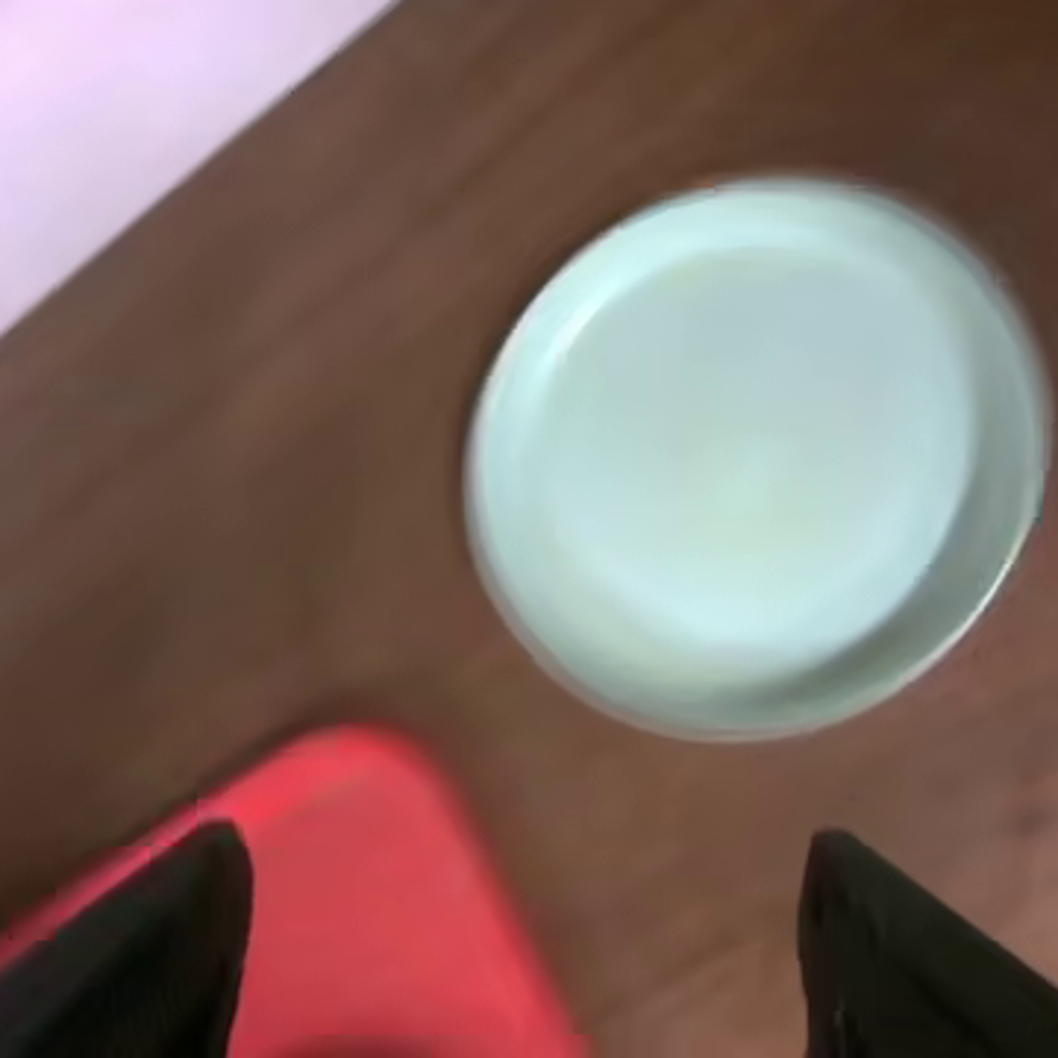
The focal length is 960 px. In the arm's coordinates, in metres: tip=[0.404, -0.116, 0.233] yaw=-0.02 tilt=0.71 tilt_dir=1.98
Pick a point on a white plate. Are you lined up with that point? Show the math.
White plate: pixel (756, 445)
Where the gripper would land, going straight down: (766, 774)
Offset right in the image: about 0.003 m
Offset up in the image: about 0.111 m
Image right, in the arm's axes = (cos(yaw), sin(yaw)) = (cos(-0.02), sin(-0.02)) = (1.000, -0.020)
Image up, in the arm's axes = (-sin(yaw), cos(yaw)) = (0.020, 1.000)
Move = offset right * image right + offset up * image up = 0.003 * (1.000, -0.020) + 0.111 * (0.020, 1.000) = (0.005, 0.111) m
Target = tip + move = (0.404, -0.116) + (0.005, 0.111) = (0.409, -0.005) m
Length of the move = sqrt(0.005^2 + 0.111^2) = 0.111 m
Lined up (within 0.02 m)? 0.111 >= 0.02, so no
